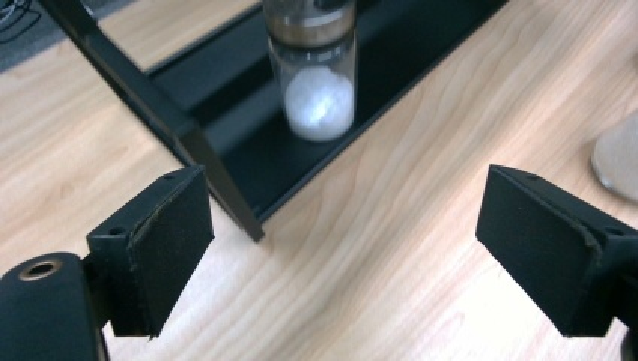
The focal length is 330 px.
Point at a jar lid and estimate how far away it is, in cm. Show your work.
Location: (306, 23)
Edge pixels: (267, 23), (354, 23)
Size in the image = 354 - 267 = 87 px
True size ~ 5.7 cm
Distance = focal length * true size / size in the image = 330 * 5.7 / 87 = 21.6 cm
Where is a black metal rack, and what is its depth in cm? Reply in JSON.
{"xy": [205, 98], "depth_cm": 31.0}
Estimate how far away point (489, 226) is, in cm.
9.6
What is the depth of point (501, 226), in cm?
9.1
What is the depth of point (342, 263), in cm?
23.2
